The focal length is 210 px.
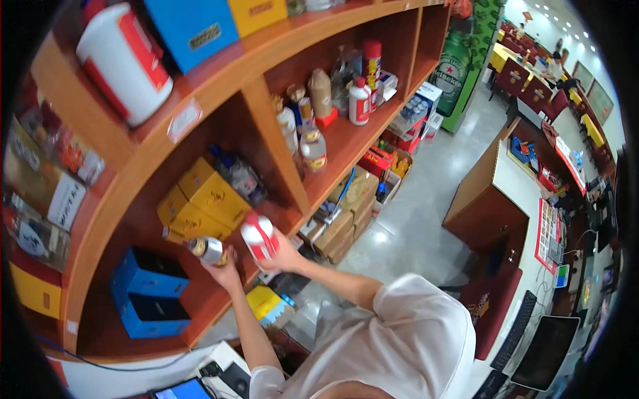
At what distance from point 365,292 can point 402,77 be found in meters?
0.78

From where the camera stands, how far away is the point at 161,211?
409mm

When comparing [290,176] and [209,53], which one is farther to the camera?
[290,176]

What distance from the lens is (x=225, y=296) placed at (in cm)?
56.6

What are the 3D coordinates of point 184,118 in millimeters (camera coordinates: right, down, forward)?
(-135, -80, 165)

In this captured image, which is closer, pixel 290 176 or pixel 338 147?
pixel 290 176

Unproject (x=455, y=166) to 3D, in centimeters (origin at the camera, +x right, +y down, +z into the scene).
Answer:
(137.7, -30.9, 170.9)

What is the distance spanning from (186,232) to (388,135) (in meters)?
1.55

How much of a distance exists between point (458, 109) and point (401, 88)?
151.6 centimetres

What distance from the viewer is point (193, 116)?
0.570 ft

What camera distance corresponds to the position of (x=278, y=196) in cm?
64.5

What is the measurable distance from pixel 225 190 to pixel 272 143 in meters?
0.26

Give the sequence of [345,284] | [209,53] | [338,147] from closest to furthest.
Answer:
[209,53], [345,284], [338,147]

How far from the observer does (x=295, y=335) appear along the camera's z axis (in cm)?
131.5

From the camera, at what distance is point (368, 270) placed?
4.951ft

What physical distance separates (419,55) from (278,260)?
126.0cm

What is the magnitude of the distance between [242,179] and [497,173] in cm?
124.2

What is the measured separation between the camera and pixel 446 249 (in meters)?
1.39

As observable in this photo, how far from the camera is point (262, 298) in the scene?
124.1cm

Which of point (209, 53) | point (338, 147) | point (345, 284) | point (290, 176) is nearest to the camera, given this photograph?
point (209, 53)

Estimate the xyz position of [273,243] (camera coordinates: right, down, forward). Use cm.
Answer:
(-10.3, 10.7, 46.3)

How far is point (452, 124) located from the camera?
5.955ft
